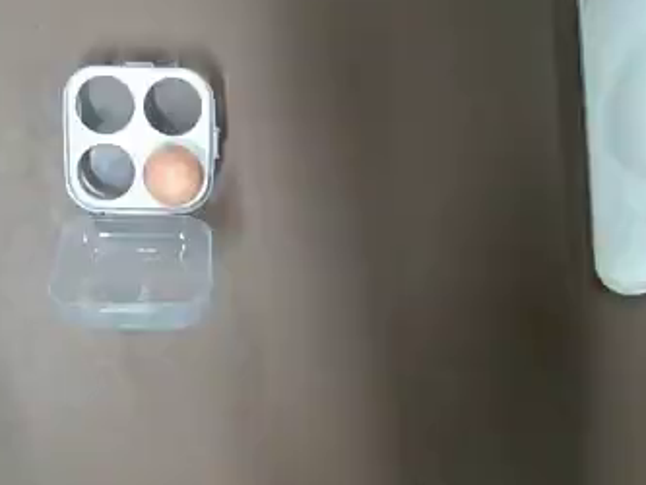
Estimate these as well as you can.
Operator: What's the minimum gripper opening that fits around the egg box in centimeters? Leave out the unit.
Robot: 9.8
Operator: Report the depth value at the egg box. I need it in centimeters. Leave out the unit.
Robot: 52.9
